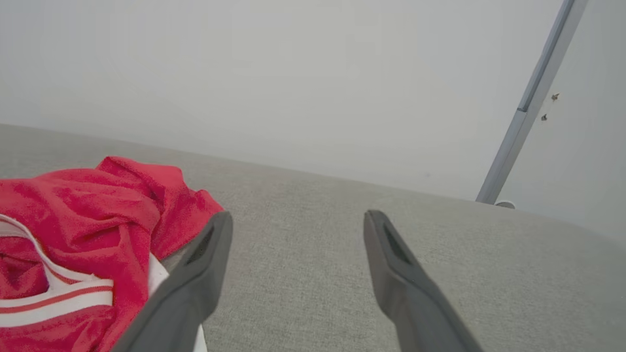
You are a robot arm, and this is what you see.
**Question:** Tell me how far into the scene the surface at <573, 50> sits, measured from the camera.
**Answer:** It's about 0.545 metres away.

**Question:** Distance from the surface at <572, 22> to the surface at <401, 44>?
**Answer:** 0.273 metres or so.

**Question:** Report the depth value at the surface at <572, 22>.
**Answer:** Estimated at 0.517 metres.

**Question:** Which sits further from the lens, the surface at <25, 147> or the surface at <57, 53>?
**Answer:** The surface at <57, 53> is further away.

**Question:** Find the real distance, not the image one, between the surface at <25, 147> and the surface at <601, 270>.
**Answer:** About 0.769 metres.

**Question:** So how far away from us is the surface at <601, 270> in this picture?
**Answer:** 0.370 metres.

